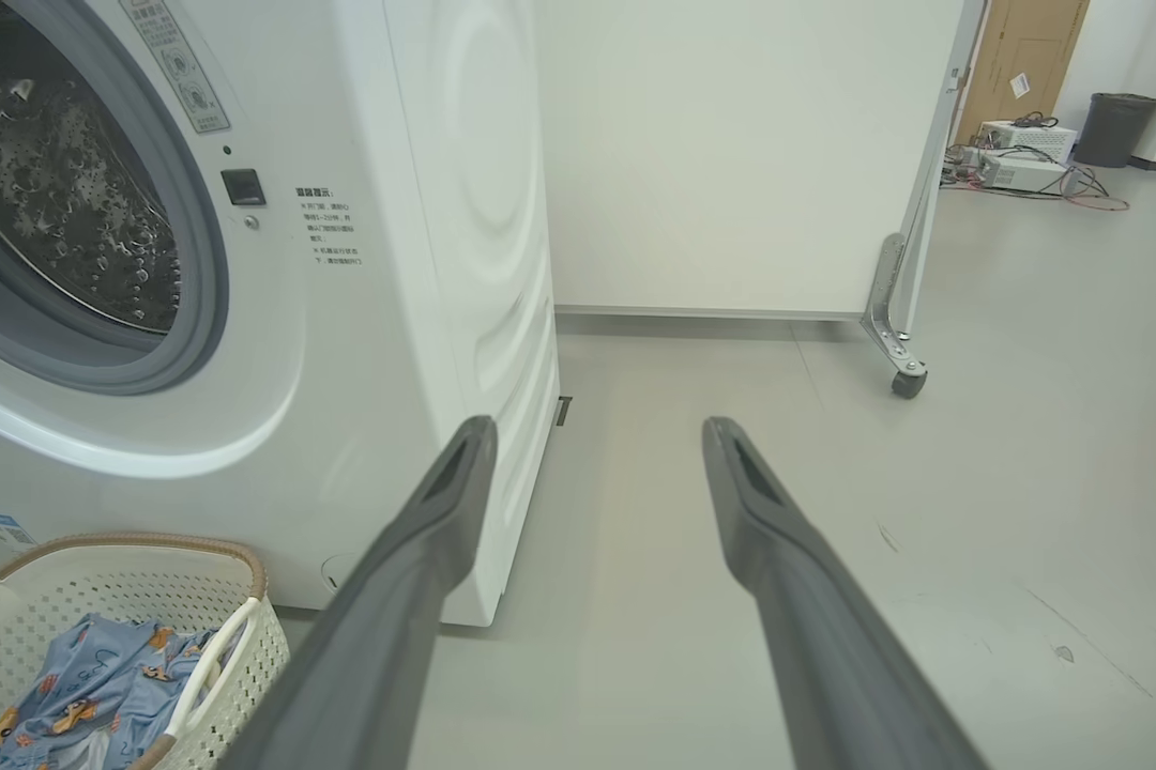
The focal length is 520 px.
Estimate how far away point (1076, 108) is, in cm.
226.9
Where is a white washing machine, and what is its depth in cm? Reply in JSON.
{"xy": [224, 258], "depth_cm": 34.4}
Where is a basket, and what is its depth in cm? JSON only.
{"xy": [181, 581], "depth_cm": 51.0}
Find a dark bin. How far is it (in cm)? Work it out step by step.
Position in the image: (1119, 110)
Edge pixels: (1086, 121), (1140, 137)
Size in pixels = sqrt((1140 - 1086)^2 + (137 - 121)^2) = 56 px
Physical size: about 21.8 cm
Depth = focal length * physical size / size in pixels = 520 * 21.8 / 56 = 202.4 cm
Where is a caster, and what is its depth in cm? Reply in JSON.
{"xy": [904, 383], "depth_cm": 86.1}
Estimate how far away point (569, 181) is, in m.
0.893
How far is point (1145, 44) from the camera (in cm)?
209.3
